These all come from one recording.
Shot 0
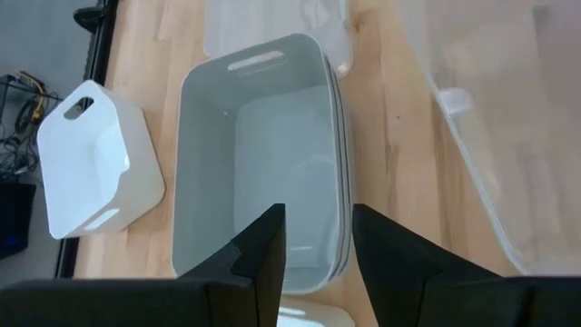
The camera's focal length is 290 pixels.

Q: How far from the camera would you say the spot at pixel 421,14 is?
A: 32.1 centimetres
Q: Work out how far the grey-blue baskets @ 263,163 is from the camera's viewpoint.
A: 32.9 centimetres
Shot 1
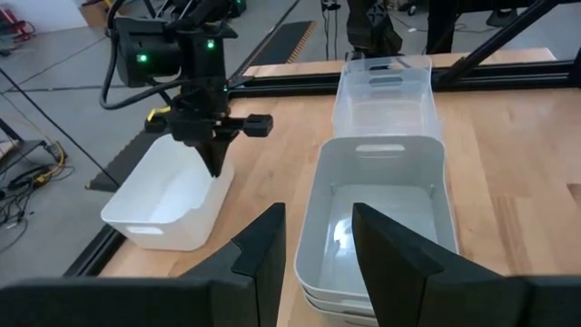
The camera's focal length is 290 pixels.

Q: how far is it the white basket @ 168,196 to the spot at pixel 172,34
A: 29.6 centimetres
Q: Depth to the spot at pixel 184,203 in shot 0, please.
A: 26.1 centimetres
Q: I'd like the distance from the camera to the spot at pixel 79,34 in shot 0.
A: 210.2 centimetres
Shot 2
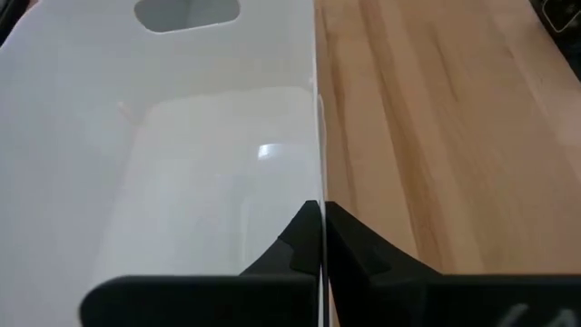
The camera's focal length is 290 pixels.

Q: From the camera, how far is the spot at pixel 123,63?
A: 24.0 centimetres
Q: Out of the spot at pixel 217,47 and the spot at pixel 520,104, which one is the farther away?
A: the spot at pixel 520,104
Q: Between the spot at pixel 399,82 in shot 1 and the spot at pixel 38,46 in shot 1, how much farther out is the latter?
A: 439.7 centimetres
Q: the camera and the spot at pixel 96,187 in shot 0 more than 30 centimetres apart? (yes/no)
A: yes
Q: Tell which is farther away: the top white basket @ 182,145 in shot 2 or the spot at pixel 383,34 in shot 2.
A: the spot at pixel 383,34 in shot 2
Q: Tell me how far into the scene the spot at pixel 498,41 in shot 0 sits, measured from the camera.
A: 28.6 centimetres
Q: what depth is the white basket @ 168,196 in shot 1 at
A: 52.5 centimetres
